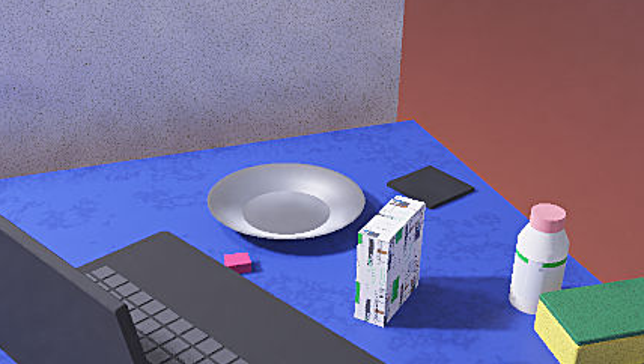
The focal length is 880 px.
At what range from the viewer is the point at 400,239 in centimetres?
75.0

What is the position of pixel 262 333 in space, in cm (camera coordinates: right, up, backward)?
(-5.0, -12.8, -73.9)

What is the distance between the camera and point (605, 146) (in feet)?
8.435

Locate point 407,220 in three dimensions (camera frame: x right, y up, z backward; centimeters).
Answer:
(7.4, -3.3, -75.5)

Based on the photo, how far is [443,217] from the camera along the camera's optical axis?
37.03 inches

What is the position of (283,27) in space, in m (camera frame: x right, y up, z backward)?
(-0.048, 0.194, -1.121)

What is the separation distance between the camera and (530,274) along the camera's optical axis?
30.31 inches

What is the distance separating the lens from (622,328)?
705 mm

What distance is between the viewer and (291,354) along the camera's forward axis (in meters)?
0.715

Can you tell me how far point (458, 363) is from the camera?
725mm

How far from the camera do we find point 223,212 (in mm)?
911

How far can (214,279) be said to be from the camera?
809mm
